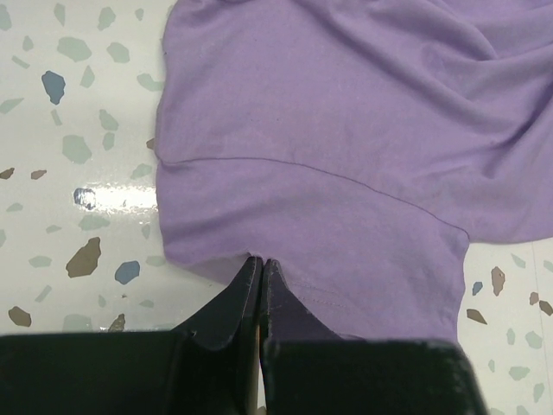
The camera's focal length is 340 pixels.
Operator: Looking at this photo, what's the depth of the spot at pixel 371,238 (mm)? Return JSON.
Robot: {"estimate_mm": 230}
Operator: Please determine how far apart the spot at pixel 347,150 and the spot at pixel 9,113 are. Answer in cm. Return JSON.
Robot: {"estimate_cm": 21.4}
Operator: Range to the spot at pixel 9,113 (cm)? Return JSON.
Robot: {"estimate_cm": 20.0}
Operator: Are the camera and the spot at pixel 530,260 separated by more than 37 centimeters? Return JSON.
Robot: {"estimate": false}
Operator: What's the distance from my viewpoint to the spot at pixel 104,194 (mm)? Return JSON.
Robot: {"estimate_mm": 205}
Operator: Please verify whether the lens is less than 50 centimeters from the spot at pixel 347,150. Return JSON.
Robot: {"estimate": true}
